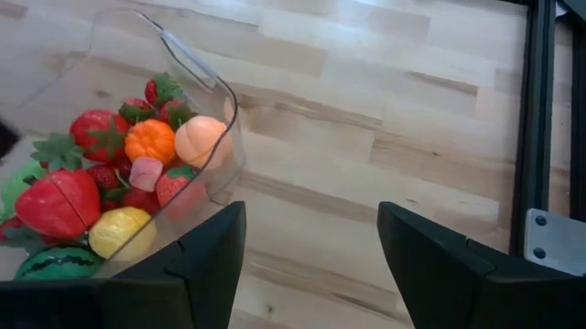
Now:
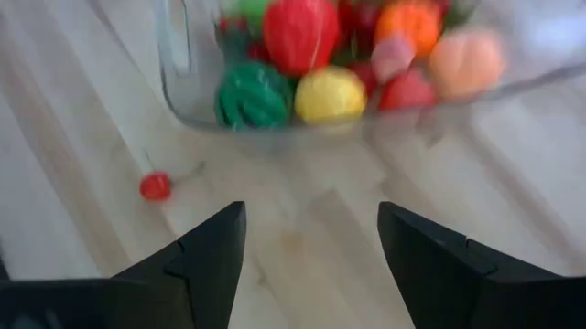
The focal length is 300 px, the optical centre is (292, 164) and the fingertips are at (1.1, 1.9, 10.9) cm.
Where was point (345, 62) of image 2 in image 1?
[122, 195]
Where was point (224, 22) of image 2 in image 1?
out of view
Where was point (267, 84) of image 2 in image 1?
[62, 260]
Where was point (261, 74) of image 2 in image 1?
[50, 258]
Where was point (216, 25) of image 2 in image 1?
out of view
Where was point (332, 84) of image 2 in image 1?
[104, 228]
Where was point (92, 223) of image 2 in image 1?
out of view
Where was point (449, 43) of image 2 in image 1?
[177, 137]
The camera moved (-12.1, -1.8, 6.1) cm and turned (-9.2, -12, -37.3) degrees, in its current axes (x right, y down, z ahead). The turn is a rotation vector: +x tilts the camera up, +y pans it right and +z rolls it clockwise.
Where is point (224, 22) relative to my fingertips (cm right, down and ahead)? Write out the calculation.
Same point in image 1: out of view, so can't triangulate
Depth by eye ~ 24.9 cm
Right of the camera = (x - centre x) * depth / focal length = (224 - 292) * 24.9 / 300 = -5.6 cm
Down from the camera = (y - centre y) * depth / focal length = (22 - 164) * 24.9 / 300 = -11.8 cm
Offset = (right, down, depth) - fingertips = (-5.6, -11.8, 24.9) - (1.1, 1.9, 10.9) = (-6.7, -13.7, 14.0) cm
Between the fingers? no
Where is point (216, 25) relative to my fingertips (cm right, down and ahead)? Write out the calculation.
Same point in image 1: out of view, so can't triangulate
Depth by eye ~ 25.4 cm
Right of the camera = (x - centre x) * depth / focal length = (216 - 292) * 25.4 / 300 = -6.4 cm
Down from the camera = (y - centre y) * depth / focal length = (25 - 164) * 25.4 / 300 = -11.8 cm
Offset = (right, down, depth) - fingertips = (-6.4, -11.8, 25.4) - (1.1, 1.9, 10.9) = (-7.5, -13.7, 14.5) cm
Between the fingers? no
